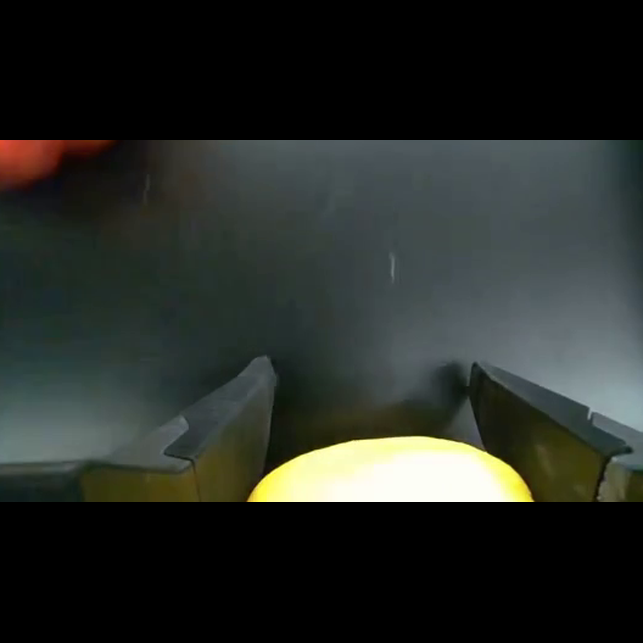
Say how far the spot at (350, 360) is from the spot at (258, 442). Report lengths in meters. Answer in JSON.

{"answer_m": 0.036}

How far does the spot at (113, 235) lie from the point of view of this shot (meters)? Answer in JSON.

{"answer_m": 0.116}

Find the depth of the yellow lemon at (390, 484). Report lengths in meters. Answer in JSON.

{"answer_m": 0.070}

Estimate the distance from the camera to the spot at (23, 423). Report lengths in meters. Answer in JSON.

{"answer_m": 0.109}

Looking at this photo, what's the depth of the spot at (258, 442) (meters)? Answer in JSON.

{"answer_m": 0.091}

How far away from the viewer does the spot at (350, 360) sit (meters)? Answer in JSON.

{"answer_m": 0.114}

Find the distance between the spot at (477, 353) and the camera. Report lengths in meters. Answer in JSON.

{"answer_m": 0.115}

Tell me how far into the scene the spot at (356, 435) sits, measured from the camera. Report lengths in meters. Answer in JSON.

{"answer_m": 0.113}

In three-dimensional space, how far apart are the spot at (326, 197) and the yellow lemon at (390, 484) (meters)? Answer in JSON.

{"answer_m": 0.082}

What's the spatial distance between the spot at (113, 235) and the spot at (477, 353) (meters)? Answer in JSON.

{"answer_m": 0.112}

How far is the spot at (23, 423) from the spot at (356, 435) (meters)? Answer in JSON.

{"answer_m": 0.089}

